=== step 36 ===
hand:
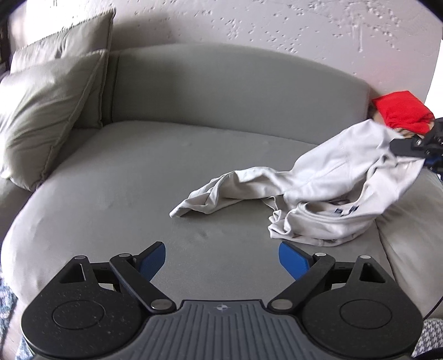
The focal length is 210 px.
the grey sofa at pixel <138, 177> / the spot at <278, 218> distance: 0.292 m
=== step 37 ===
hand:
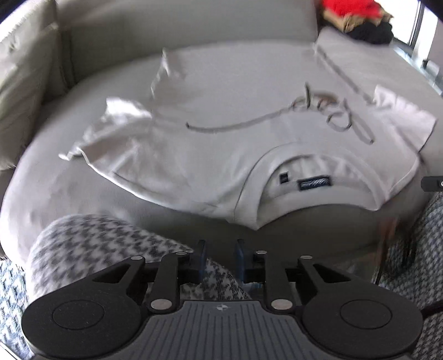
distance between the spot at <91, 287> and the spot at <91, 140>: 0.270 m
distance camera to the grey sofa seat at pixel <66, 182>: 0.210 m
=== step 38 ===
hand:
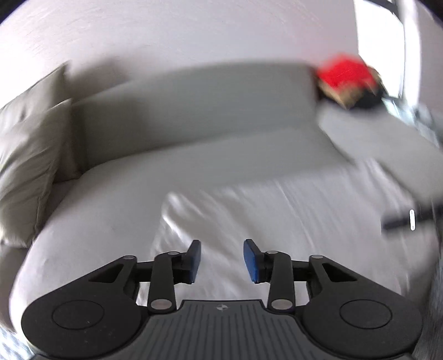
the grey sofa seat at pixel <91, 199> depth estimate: 0.458 m
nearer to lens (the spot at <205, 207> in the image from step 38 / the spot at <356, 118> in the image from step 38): the spot at <205, 207> in the image from step 38
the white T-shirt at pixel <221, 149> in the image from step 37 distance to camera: 0.218 m
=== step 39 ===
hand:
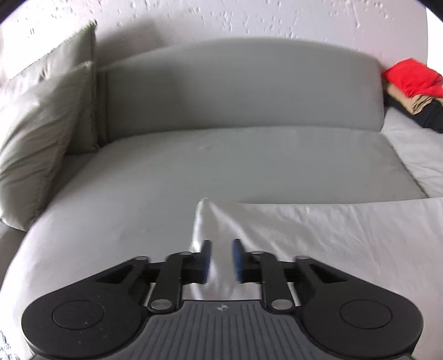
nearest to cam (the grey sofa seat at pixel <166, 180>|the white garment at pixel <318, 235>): the white garment
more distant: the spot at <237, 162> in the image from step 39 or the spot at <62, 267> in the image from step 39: the spot at <237, 162> in the image from step 39
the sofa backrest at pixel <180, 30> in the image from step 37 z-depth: 0.466 m
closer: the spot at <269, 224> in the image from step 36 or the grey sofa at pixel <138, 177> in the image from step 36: the spot at <269, 224> in the image from step 36
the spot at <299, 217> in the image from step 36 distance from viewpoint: 0.300 m
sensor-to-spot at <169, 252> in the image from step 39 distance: 0.243 m
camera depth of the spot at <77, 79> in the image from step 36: 0.424 m
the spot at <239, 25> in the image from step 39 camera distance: 0.507 m
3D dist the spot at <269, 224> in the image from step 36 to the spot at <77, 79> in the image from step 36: 0.642 m
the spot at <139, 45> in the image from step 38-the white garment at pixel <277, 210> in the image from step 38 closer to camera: the white garment at pixel <277, 210> in the image from step 38
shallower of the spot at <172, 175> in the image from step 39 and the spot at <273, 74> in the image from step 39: the spot at <172, 175> in the image from step 39
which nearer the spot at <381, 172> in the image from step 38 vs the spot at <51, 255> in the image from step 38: the spot at <51, 255> in the image from step 38
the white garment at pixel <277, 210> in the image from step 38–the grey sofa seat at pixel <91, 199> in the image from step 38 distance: 0.445 m
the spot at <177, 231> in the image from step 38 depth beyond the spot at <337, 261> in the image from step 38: 0.101 m
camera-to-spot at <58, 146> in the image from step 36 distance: 0.444 m
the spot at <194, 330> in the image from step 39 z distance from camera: 0.049 m
